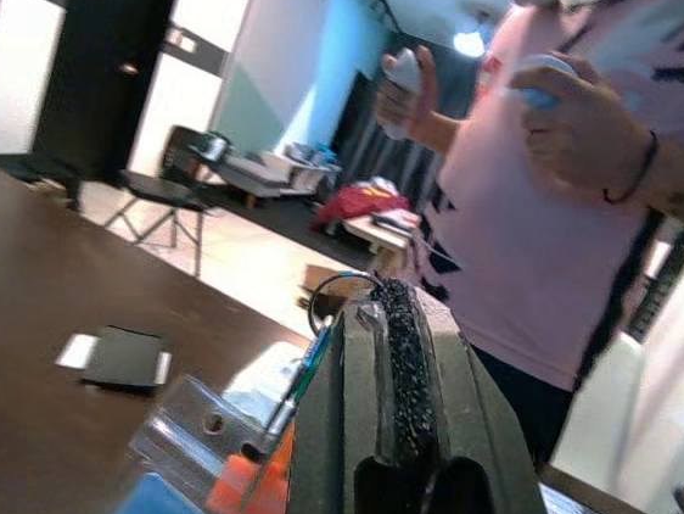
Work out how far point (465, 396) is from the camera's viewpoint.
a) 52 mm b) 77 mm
b)
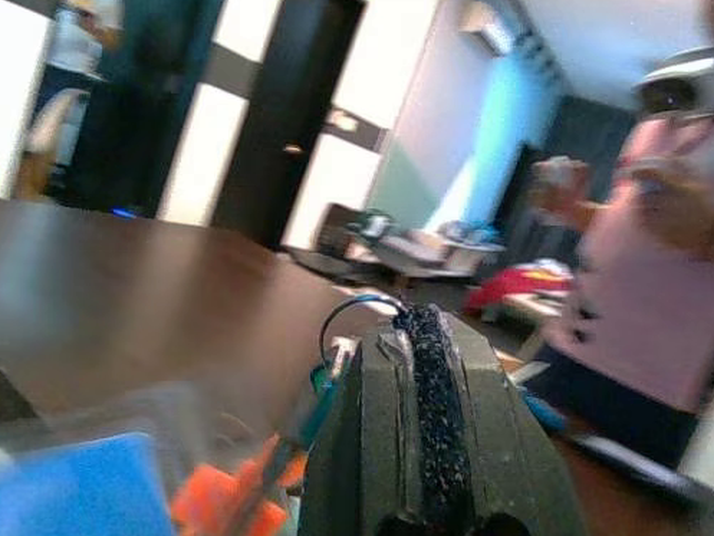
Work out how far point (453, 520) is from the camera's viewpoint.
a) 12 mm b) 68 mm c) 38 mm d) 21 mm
b)
